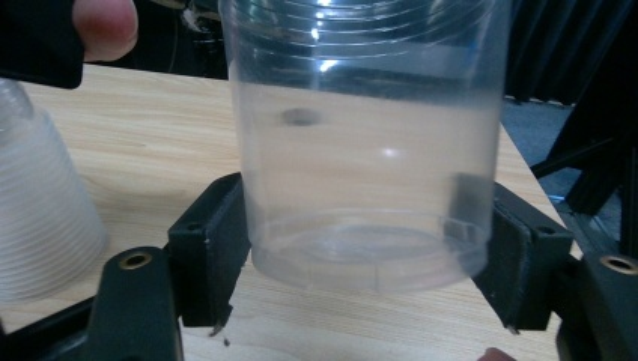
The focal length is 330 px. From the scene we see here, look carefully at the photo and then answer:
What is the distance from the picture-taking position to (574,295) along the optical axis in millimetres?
68

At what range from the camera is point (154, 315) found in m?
0.054

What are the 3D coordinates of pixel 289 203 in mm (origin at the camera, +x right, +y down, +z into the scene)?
(-8, 7, 90)

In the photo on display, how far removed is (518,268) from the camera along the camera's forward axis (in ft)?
0.249

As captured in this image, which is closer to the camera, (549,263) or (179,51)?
(549,263)

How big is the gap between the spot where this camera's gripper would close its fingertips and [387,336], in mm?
114

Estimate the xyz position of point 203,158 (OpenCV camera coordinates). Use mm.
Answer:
(-111, -20, 316)

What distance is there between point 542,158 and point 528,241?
1.736 metres

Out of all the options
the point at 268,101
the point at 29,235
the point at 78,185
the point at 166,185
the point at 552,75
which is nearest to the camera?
the point at 268,101

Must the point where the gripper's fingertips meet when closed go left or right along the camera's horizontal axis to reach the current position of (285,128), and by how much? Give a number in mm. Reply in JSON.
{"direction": "left", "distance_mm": 18}

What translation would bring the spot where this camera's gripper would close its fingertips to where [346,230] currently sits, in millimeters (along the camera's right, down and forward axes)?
(-1, 8, -21)

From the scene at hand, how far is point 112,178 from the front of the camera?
0.284 m

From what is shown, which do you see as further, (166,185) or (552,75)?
(552,75)

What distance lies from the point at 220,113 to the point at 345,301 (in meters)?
0.283

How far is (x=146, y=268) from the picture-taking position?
0.219 feet

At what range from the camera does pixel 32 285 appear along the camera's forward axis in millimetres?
185

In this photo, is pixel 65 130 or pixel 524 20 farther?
pixel 524 20

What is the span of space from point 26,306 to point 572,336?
25.4 cm

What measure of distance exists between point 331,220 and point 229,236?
0.091ft

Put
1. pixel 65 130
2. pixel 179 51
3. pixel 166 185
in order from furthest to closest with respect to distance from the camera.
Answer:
pixel 179 51 > pixel 65 130 > pixel 166 185

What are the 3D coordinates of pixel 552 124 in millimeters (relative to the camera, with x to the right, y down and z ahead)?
(1308, -311, 1810)

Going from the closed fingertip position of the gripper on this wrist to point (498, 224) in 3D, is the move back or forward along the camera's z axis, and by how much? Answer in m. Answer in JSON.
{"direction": "back", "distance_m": 0.029}

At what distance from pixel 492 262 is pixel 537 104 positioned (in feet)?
7.861

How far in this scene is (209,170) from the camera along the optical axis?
0.985 feet

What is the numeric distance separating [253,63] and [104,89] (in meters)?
0.443

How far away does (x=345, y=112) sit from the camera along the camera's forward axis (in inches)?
3.42

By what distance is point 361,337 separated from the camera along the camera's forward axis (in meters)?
0.184
